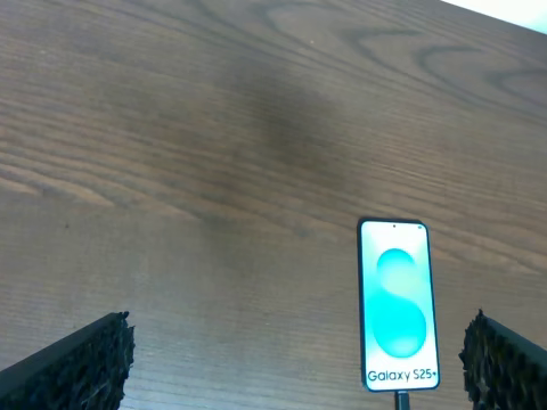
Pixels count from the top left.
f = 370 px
Estimate the camera's range to the phone at 398,335. Report lengths in centimeters. -> 34.6 centimeters
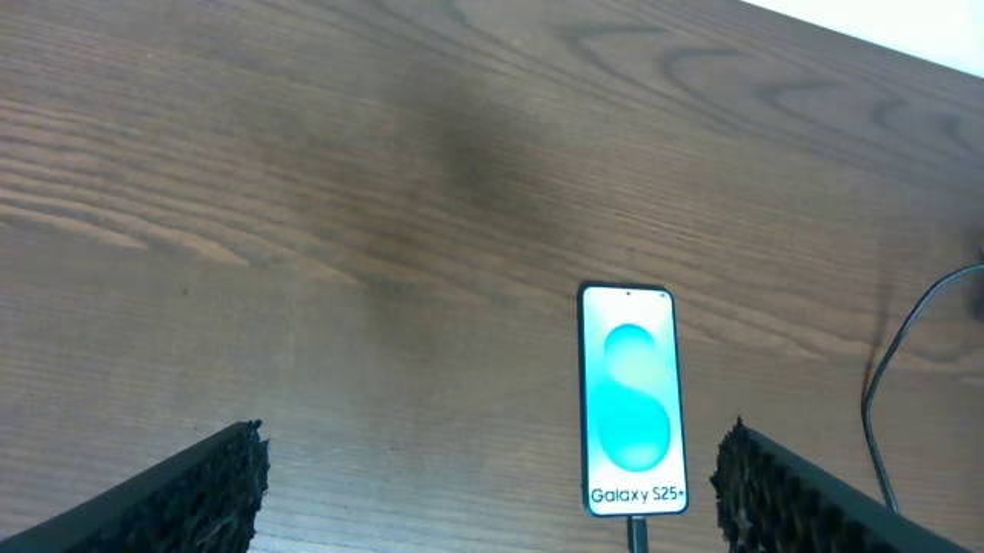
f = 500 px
Estimate the camera's range to the phone at 634,455. Report lengths in centimeters. -> 34.2 centimeters
